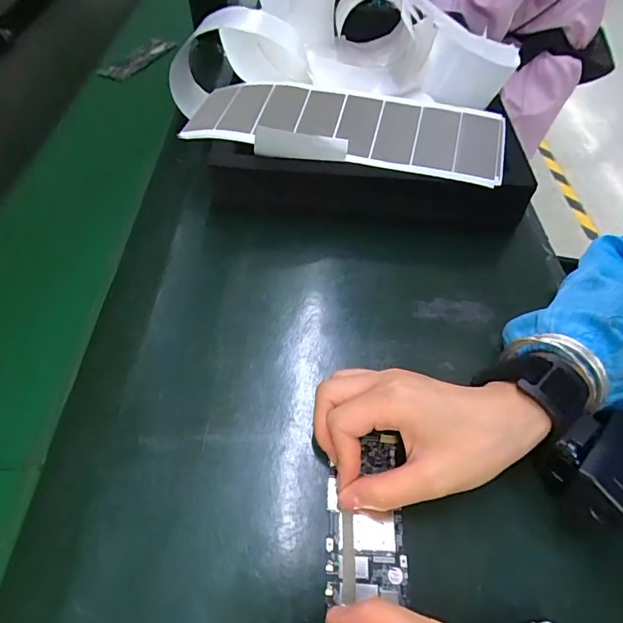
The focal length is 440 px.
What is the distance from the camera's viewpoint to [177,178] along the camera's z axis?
1.342ft

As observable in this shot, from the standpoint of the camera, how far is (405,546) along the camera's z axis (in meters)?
0.25

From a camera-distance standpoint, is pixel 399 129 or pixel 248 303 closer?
pixel 248 303

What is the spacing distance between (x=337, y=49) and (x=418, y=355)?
1.612 ft

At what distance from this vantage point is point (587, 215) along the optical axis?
1455 millimetres

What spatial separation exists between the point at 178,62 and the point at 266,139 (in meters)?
0.19

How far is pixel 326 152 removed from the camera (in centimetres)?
38.5

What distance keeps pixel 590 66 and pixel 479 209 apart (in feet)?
2.09

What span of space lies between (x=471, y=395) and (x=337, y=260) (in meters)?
0.17

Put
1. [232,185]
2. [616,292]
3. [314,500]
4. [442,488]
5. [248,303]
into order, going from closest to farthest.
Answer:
[442,488], [314,500], [616,292], [248,303], [232,185]

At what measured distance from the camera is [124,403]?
0.986 ft

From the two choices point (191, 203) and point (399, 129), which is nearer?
point (191, 203)

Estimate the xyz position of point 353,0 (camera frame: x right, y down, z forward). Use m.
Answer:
(0.055, -0.411, 0.580)

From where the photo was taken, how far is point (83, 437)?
28.2cm

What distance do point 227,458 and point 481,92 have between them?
42.1 cm

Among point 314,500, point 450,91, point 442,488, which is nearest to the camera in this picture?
point 442,488

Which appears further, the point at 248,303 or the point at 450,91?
the point at 450,91

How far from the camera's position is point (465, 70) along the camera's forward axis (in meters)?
0.43

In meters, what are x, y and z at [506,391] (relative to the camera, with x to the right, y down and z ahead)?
(0.116, 0.048, 0.262)

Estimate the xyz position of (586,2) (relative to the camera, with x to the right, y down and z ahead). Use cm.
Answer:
(43.6, -49.0, 69.6)

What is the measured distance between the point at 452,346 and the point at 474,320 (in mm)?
33

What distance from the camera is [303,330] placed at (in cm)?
33.9

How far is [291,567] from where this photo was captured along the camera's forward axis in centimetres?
24.1
